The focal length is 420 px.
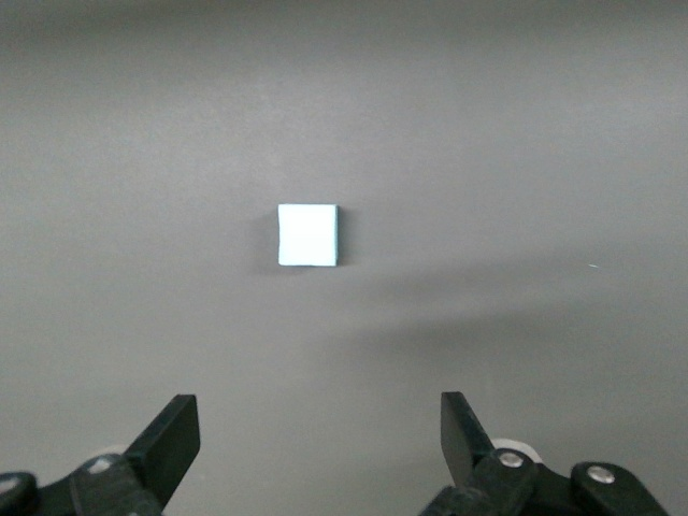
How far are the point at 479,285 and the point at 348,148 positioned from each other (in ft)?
0.714

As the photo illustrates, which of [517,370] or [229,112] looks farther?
[517,370]

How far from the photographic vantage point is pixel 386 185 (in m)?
0.470

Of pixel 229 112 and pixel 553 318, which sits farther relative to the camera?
pixel 553 318

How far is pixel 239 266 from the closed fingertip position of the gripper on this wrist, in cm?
34.9

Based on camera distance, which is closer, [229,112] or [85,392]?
[229,112]

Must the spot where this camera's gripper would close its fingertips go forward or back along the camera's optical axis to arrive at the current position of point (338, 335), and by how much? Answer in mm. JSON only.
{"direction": "forward", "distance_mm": 334}

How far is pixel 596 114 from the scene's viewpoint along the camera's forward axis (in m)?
0.453

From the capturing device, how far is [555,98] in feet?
1.478

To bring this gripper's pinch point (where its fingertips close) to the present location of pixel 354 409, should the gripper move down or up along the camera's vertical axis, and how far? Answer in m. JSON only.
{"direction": "down", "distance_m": 0.118}

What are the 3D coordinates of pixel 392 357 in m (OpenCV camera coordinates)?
(0.055, 0.114, 0.501)

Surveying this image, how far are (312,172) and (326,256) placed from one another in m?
0.105

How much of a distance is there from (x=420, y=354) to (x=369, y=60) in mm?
338

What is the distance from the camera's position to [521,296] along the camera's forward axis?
19.15 inches

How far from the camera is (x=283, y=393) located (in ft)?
1.679

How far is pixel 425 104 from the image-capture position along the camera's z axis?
1.491ft

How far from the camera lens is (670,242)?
0.473m

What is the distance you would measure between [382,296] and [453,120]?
21.2cm

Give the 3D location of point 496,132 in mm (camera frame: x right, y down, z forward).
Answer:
(164, -143, 458)

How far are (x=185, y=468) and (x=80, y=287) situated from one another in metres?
0.448

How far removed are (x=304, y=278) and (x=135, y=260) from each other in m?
0.200

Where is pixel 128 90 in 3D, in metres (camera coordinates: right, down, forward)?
(-0.243, -0.190, 0.458)

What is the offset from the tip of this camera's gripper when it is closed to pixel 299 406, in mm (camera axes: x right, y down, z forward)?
(-49, 116, 350)

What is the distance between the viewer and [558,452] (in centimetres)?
51.7

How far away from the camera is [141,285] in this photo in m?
0.493
